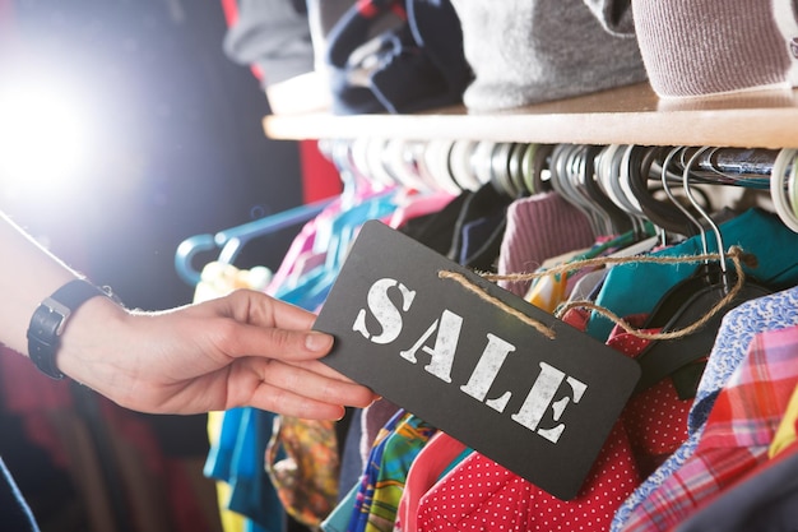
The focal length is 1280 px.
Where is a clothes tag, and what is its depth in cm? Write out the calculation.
Position in the image: (476, 359)
Edges: (338, 277), (606, 438)
Size in the image = sqrt((606 - 338)^2 + (438 - 277)^2) = 313 px
Physical size: about 17.3 cm
Depth = focal length * physical size / size in the image = 1280 * 17.3 / 313 = 70.7 cm
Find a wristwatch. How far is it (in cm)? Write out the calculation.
Position in the image: (56, 322)
Edges: (33, 362), (83, 280)
Size in the image = sqrt((83 - 33)^2 + (362 - 280)^2) = 96 px
Physical size: about 6.5 cm
Depth = focal length * physical size / size in the image = 1280 * 6.5 / 96 = 86.7 cm
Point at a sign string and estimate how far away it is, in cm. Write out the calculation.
Position in the image: (602, 310)
Edges: (439, 277), (742, 285)
Size in the image = sqrt((742 - 439)^2 + (285 - 277)^2) = 303 px
Physical size: about 17.0 cm
Depth = focal length * physical size / size in the image = 1280 * 17.0 / 303 = 71.8 cm
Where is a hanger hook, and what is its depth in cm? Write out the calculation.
Position in the image: (704, 212)
Edges: (690, 157), (727, 285)
Size in the image = sqrt((727 - 690)^2 + (285 - 157)^2) = 133 px
Physical size: about 7.6 cm
Depth = focal length * physical size / size in the image = 1280 * 7.6 / 133 = 73.1 cm
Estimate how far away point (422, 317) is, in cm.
71.6
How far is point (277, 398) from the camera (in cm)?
85.8
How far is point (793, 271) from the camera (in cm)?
77.8
